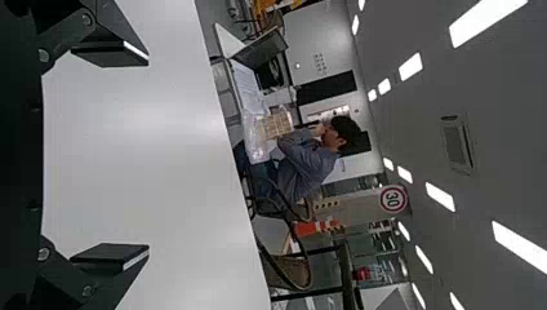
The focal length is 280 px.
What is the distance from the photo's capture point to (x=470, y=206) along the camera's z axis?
3.943 metres

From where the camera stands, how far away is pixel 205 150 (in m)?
0.521

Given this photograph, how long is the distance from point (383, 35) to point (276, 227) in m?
4.862

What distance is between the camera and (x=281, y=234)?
435.8 cm

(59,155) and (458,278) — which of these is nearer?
(59,155)

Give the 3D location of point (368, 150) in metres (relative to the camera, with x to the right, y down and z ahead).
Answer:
(3.090, -0.110, 9.576)

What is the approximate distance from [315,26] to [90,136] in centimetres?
1014.7

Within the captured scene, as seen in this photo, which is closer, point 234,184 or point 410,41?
point 234,184

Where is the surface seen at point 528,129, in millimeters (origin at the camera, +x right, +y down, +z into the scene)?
(2218, -212, 2462)

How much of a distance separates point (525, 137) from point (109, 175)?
3.284 m

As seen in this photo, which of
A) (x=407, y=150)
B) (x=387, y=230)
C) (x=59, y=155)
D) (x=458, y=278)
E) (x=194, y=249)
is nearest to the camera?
(x=59, y=155)

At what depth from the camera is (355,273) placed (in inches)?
69.06

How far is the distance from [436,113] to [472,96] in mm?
1141

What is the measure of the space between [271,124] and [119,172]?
1.056m

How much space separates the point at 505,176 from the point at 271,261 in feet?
9.778

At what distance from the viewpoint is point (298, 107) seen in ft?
32.247

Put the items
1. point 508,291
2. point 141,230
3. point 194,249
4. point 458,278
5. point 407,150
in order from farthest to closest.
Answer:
point 407,150 > point 458,278 > point 508,291 > point 194,249 > point 141,230

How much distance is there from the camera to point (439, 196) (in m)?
5.050

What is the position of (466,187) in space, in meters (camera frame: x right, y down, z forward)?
(2.665, 0.485, 3.932)

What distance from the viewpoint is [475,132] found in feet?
10.936

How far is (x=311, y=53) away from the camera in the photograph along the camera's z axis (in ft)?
31.223

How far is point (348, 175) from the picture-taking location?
383.21 inches
